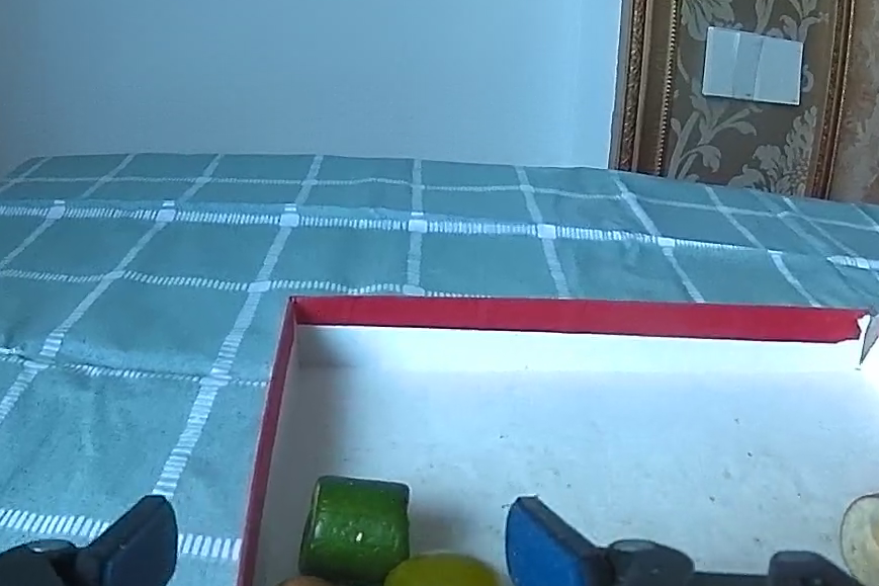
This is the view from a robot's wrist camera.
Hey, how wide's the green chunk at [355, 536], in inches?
About 1.2 in.
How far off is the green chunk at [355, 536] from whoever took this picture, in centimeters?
About 21.3 cm.
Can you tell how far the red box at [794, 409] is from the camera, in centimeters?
About 31.4 cm.
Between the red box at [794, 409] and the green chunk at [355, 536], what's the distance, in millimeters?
About 237 mm.
